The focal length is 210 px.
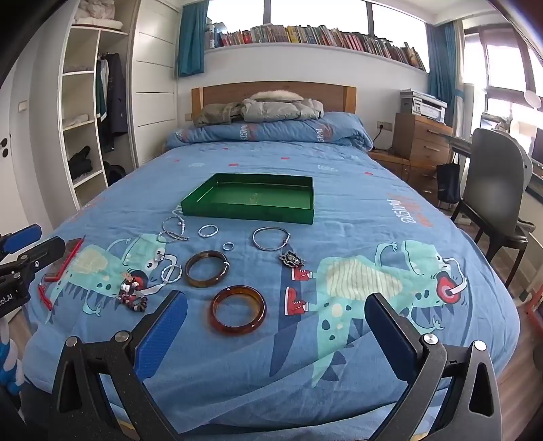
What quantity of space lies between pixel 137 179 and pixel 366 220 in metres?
0.882

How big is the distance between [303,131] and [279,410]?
4.930ft

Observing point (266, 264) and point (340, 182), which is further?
point (340, 182)

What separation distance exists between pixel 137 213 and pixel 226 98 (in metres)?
1.679

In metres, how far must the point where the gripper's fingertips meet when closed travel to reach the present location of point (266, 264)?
0.203

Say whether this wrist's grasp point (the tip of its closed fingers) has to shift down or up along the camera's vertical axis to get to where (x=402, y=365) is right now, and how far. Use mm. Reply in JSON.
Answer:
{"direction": "down", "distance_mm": 17}

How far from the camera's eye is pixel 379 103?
62.27 inches

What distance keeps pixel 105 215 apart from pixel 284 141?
47.11 inches

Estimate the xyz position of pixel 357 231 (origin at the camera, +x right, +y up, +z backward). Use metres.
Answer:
(0.168, 0.000, -0.411)

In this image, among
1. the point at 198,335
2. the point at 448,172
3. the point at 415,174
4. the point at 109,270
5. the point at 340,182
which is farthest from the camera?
the point at 415,174

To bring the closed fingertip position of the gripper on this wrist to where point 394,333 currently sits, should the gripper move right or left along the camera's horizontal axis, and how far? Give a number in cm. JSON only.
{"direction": "right", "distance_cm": 4.8}

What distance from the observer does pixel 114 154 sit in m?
1.289

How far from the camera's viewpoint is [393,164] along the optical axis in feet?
4.987

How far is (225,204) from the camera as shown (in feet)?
1.409

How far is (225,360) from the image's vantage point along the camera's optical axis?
0.202 m

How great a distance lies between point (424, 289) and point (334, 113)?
1.633 metres

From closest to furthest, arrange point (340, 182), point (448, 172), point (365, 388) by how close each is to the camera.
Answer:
1. point (365, 388)
2. point (340, 182)
3. point (448, 172)

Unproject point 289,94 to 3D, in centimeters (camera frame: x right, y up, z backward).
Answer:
(10.7, 109.1, -140.5)

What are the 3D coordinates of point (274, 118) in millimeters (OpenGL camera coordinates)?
(-18, 800, -1333)

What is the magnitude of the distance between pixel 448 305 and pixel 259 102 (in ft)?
5.253

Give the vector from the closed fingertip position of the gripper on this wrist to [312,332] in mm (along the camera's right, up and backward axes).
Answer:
(42, -85, -100)

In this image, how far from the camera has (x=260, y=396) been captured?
0.167 metres

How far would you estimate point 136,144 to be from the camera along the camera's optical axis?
1289 millimetres

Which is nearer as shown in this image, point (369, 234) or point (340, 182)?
point (369, 234)

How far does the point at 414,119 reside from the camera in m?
1.312

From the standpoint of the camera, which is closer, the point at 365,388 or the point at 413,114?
the point at 365,388

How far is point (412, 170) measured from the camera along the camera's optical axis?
1.511 m
